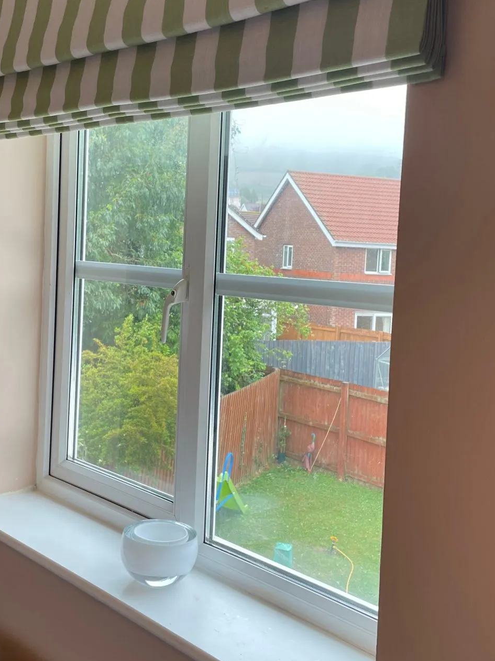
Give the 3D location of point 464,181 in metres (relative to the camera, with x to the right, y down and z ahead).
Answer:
(0.28, -0.19, 0.97)

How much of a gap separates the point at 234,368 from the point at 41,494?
30.8 inches

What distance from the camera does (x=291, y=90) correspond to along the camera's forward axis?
112 cm

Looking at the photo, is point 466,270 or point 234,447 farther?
point 234,447

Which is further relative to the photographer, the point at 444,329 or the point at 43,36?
the point at 43,36

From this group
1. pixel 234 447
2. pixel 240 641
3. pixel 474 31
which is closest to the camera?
pixel 474 31

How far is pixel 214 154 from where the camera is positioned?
1529mm

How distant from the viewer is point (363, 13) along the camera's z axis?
995 mm

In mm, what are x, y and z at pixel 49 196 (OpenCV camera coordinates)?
(-518, -351, 1954)

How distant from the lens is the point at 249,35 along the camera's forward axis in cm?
114

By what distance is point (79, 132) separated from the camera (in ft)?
6.16

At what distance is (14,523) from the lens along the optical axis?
1797 millimetres

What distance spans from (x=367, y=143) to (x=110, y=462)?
1010mm

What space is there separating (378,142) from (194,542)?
2.68 ft

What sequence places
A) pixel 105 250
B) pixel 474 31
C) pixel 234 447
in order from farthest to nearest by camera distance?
pixel 105 250
pixel 234 447
pixel 474 31

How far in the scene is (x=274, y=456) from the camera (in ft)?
4.80

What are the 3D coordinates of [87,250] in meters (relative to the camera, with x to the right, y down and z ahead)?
(-0.40, -0.20, 1.89)

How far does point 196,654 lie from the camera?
1.29 m

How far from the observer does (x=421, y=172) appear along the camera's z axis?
1.01 m

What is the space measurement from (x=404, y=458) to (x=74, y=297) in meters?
1.12

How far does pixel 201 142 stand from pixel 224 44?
384mm

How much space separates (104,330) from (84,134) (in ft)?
1.63
